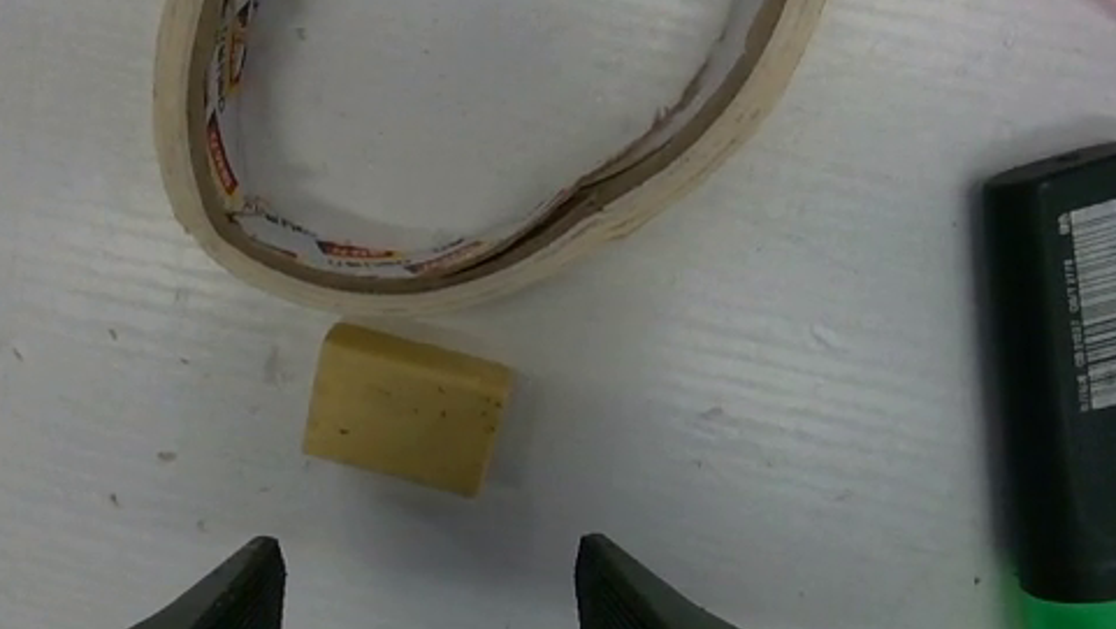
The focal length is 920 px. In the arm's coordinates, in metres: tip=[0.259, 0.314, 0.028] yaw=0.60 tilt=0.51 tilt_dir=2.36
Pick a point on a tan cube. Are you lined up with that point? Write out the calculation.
Tan cube: pixel (402, 407)
Going straight down, the gripper lands at: (445, 481)
Gap right in the picture ≈ -0.006 m
Gap up in the picture ≈ 0.018 m
Picture right, in the arm's axes = (cos(yaw), sin(yaw)) = (cos(0.60), sin(0.60)) = (0.825, 0.565)
Picture up, in the arm's axes = (-sin(yaw), cos(yaw)) = (-0.565, 0.825)
Move = gap right × picture right + gap up × picture up = -0.006 × (0.825, 0.565) + 0.018 × (-0.565, 0.825) = (-0.015, 0.011) m
Target = tip + move = (0.259, 0.314) + (-0.015, 0.011) = (0.244, 0.325) m
Distance to move = √((-0.015)² + 0.011²) = 0.019 m
Lined up (within 0.02 m)? 0.019 < 0.02, so yes
